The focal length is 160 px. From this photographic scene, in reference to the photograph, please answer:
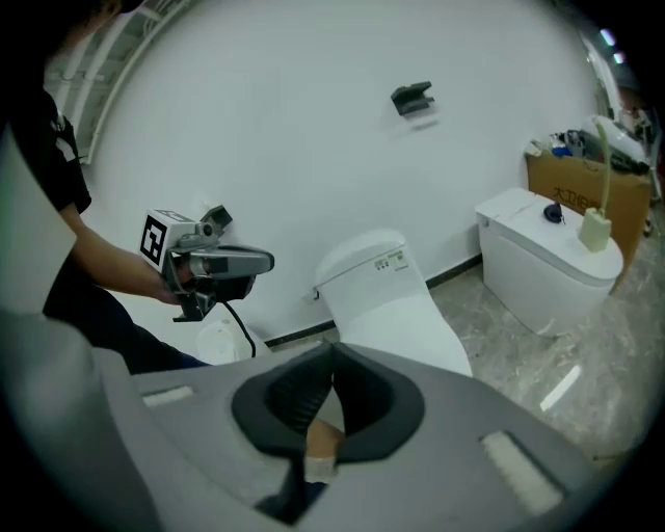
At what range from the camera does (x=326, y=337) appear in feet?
3.77

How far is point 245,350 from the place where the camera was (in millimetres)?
820

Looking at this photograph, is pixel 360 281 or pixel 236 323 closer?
pixel 360 281

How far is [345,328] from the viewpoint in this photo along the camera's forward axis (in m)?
0.61

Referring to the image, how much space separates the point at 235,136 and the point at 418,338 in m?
1.11

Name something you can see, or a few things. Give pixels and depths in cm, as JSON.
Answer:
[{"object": "toilet", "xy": [387, 296], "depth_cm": 58.8}]

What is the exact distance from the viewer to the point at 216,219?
68.8 centimetres

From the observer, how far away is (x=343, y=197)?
2.371 ft

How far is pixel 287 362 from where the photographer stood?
0.07 meters

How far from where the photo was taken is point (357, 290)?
1.940 ft

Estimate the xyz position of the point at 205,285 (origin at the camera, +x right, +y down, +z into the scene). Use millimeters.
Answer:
(-180, 30, 182)

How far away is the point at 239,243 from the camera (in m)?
0.83

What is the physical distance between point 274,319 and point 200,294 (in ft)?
3.57

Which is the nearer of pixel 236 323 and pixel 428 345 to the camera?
pixel 428 345

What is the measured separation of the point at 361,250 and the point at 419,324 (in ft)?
1.03

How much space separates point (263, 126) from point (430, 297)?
1.03 meters

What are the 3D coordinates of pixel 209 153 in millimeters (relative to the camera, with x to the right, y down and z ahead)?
(-637, -565, 575)

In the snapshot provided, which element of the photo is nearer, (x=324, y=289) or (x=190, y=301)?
(x=190, y=301)
